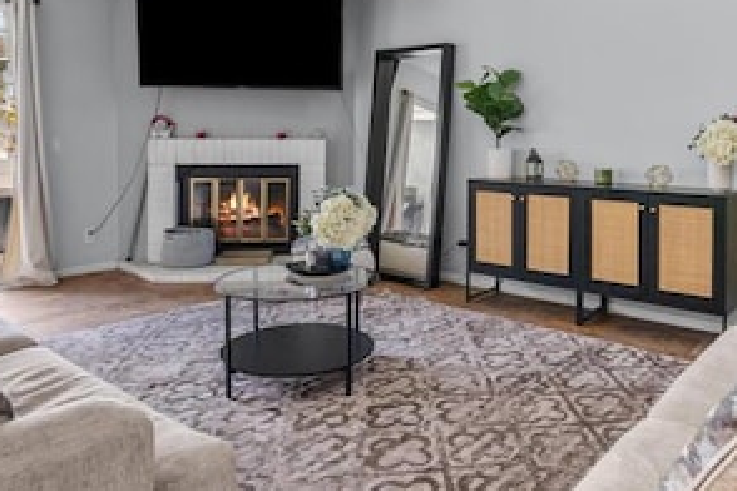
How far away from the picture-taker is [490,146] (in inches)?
188

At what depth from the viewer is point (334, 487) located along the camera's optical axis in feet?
7.68

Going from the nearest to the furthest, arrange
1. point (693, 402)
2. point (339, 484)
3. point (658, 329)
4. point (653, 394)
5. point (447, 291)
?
point (693, 402) → point (339, 484) → point (653, 394) → point (658, 329) → point (447, 291)

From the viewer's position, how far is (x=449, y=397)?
298cm

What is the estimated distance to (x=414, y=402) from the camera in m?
2.94

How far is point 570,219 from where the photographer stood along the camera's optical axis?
13.1 ft

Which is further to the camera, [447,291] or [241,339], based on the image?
[447,291]

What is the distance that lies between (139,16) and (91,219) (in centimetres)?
167

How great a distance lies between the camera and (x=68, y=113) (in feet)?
17.8

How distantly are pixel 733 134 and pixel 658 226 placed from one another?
0.65m

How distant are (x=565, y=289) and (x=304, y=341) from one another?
1892mm

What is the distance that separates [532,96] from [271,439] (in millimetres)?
2894

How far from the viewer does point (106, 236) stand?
19.0ft

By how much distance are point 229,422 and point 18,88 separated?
3497 mm

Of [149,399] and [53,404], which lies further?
[149,399]

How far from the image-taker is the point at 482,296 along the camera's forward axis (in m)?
4.70

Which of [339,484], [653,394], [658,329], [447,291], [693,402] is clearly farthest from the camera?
[447,291]

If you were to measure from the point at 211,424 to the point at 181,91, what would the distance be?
3658 millimetres

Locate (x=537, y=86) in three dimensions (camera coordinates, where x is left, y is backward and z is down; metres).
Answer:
(-1.18, -4.41, -1.11)

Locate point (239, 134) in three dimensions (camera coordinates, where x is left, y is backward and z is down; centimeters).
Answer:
(108, -584, -100)

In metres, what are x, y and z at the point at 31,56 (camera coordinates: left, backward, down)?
(2.43, -5.03, -1.42)

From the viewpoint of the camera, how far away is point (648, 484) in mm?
1319
